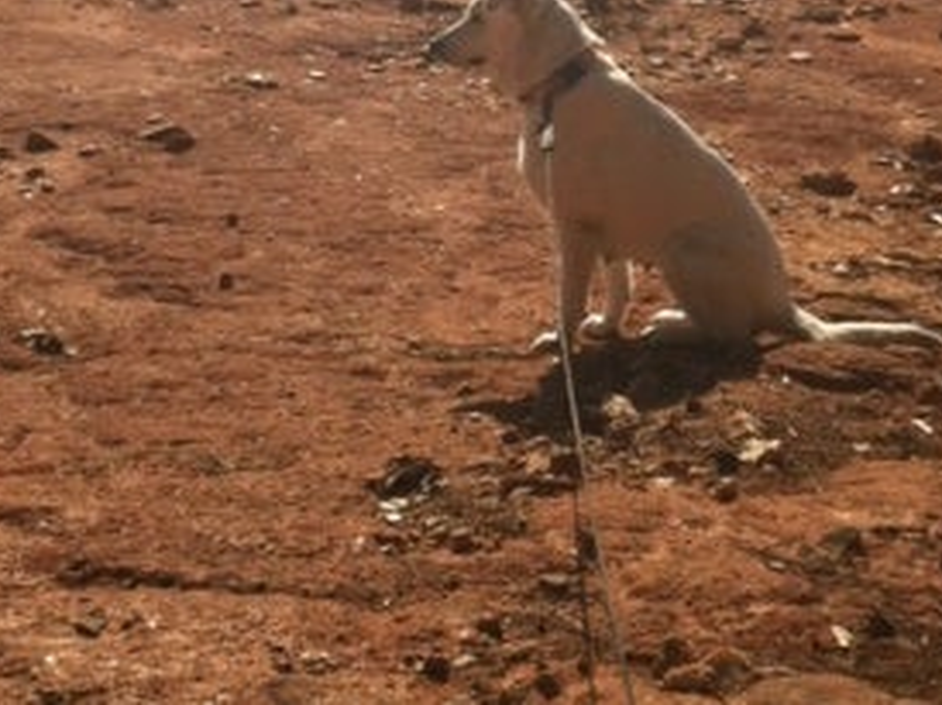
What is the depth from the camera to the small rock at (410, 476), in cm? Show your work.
Edge pixels: (370, 484), (442, 472)
True span across the line of sight ~ 24.0 cm
Span in the image = sqrt((442 - 370)**2 + (484 - 472)**2) = 73 px
Focal length ~ 2020 px
Depth = focal length * true span / span in the image = 2020 * 24.0 / 73 = 664.1 cm
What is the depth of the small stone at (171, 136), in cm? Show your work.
Edge pixels: (144, 130), (194, 146)
True span across the line of sight ~ 29.2 cm
Span in the image = sqrt((194 - 144)**2 + (146 - 130)**2) = 52 px
Depth = focal length * true span / span in the image = 2020 * 29.2 / 52 = 1134.3 cm
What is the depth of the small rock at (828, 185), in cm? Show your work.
Edge pixels: (798, 181), (858, 186)
True span across the line of sight ~ 32.5 cm
Span in the image = sqrt((858 - 798)**2 + (186 - 181)**2) = 60 px
Depth = focal length * true span / span in the image = 2020 * 32.5 / 60 = 1094.2 cm
